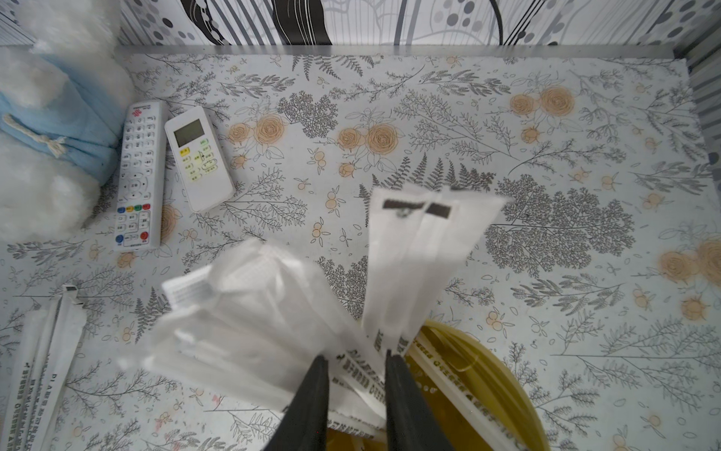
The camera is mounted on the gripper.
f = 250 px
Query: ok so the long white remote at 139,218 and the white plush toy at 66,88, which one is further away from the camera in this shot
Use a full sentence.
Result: Looking at the long white remote at 139,218 and the white plush toy at 66,88, the one further back is the long white remote.
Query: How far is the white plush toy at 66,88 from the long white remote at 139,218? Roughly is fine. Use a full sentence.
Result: The direct distance between the white plush toy at 66,88 and the long white remote at 139,218 works out to 0.13 m.
